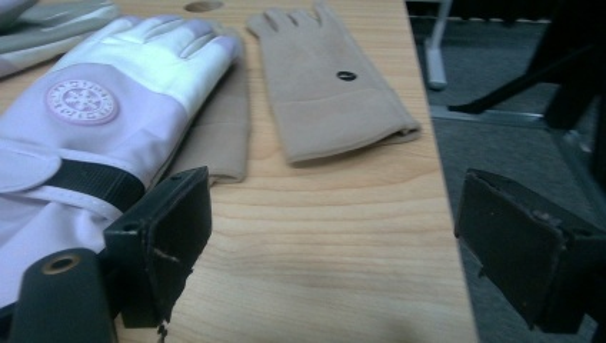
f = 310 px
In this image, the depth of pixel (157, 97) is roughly 0.167 metres.
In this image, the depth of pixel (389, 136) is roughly 0.193 metres.
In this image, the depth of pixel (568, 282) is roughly 0.062 metres.
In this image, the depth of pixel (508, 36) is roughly 1.644 metres.
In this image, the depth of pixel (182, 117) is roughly 0.163 metres.
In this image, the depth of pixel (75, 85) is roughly 0.157 metres.
